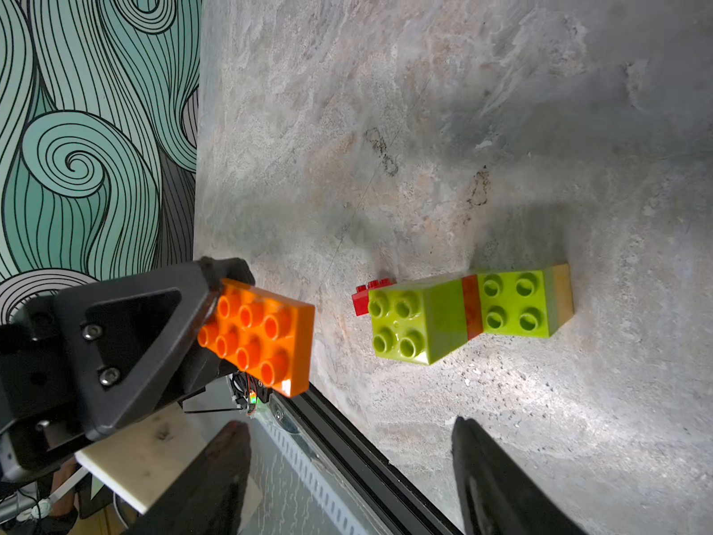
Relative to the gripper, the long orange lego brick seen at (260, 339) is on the left.
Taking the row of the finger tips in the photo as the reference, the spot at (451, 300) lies above it.
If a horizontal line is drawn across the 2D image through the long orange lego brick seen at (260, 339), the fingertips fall below it.
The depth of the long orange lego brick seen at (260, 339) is 12 centimeters.
